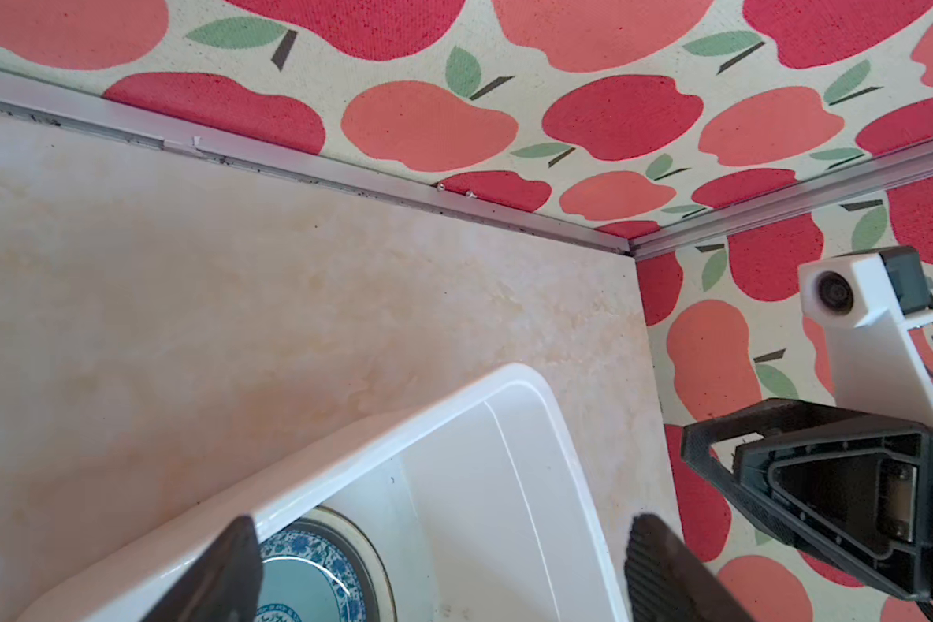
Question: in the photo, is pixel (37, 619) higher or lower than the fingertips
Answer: Lower.

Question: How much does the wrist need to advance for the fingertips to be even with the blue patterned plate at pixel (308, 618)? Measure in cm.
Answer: Approximately 14.3 cm.

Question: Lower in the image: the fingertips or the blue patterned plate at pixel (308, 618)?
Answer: The blue patterned plate at pixel (308, 618).

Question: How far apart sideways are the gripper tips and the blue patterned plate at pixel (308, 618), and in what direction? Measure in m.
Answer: 0.092 m to the left.

